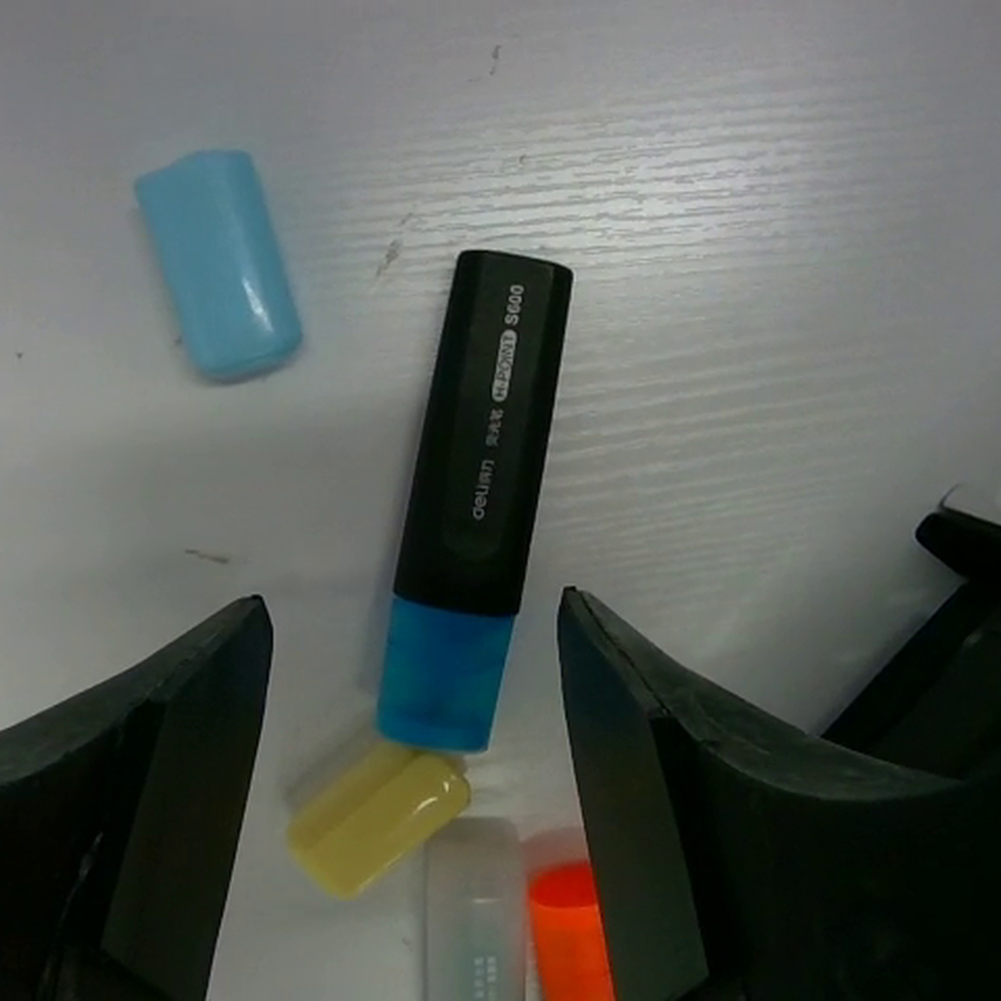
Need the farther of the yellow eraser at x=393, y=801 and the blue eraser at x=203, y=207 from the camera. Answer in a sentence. Checking the yellow eraser at x=393, y=801 against the blue eraser at x=203, y=207, the farther from the camera turns out to be the yellow eraser.
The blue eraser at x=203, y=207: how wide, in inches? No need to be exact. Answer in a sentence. The breadth of the blue eraser at x=203, y=207 is about 1 inch.
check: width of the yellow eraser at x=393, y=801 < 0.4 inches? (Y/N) N
